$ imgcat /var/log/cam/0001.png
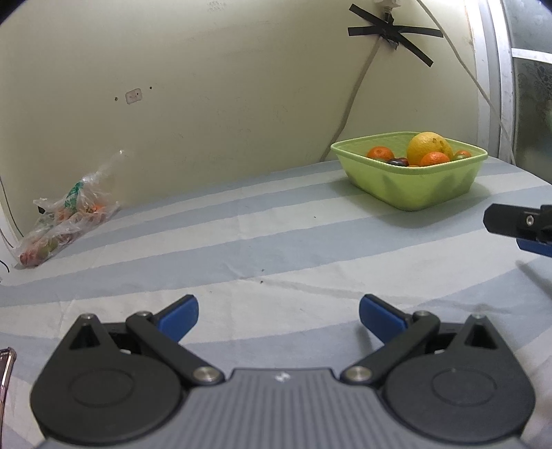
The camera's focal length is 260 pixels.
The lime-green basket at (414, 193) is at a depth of 9.4 inches.
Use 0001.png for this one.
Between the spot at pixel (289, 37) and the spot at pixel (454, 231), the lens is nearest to the spot at pixel (454, 231).
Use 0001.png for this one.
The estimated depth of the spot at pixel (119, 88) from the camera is 14.3 inches.
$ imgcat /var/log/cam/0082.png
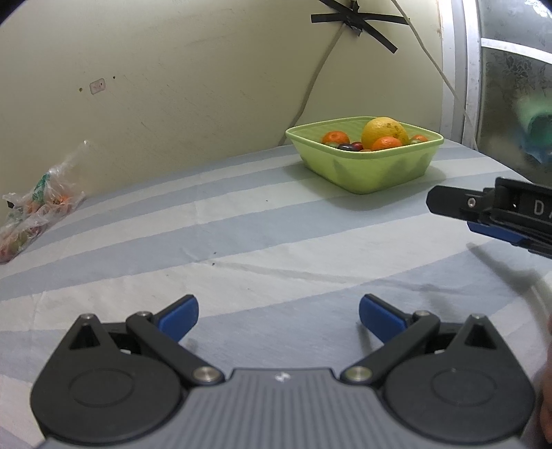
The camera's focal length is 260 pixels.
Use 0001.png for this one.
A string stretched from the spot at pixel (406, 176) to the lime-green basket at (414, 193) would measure 1.1 inches.
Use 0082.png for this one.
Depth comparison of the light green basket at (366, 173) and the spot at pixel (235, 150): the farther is the spot at pixel (235, 150).
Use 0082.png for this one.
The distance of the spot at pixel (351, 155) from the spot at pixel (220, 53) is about 13.1 inches.
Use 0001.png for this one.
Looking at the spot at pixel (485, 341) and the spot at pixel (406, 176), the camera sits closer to the spot at pixel (485, 341).
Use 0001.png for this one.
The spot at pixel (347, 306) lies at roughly 6.7 inches from the camera.
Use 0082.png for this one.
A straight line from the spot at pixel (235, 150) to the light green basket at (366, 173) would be 12.3 inches long.
